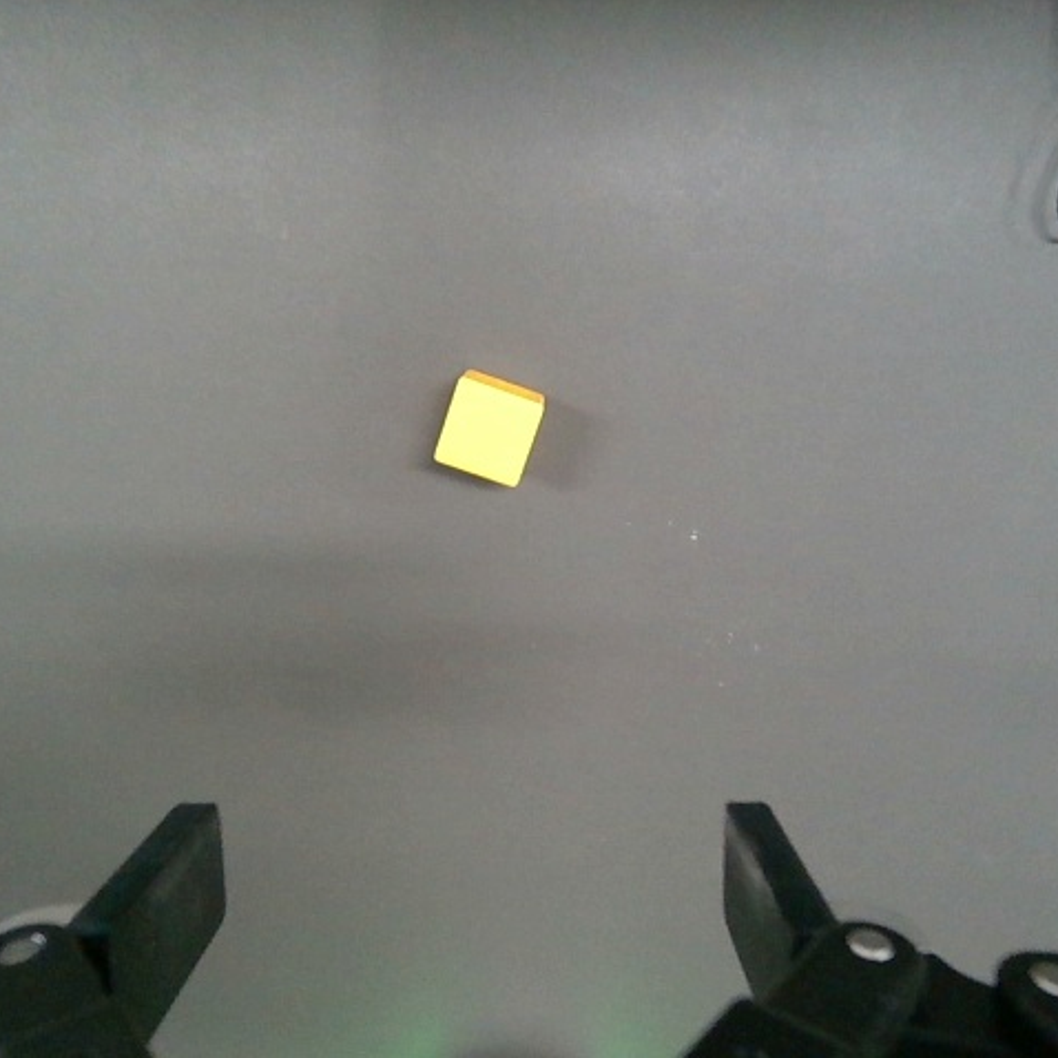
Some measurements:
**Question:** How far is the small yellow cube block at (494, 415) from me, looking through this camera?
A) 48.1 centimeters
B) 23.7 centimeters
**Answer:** A) 48.1 centimeters

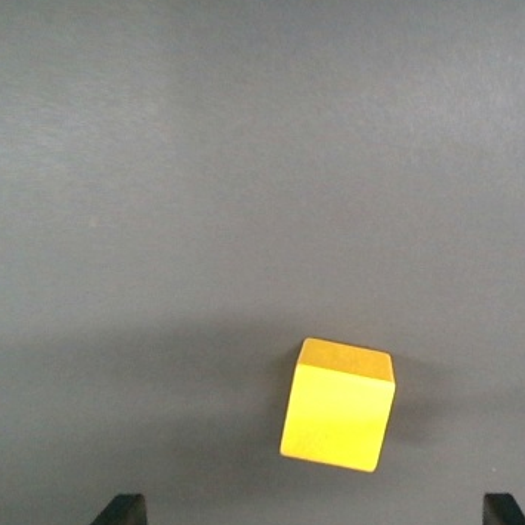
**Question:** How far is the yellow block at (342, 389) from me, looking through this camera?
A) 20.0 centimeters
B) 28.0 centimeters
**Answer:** B) 28.0 centimeters

